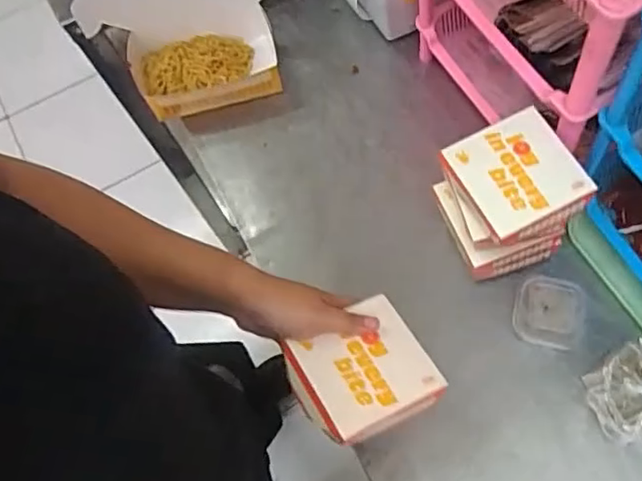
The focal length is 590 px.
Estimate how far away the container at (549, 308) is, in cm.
66.8
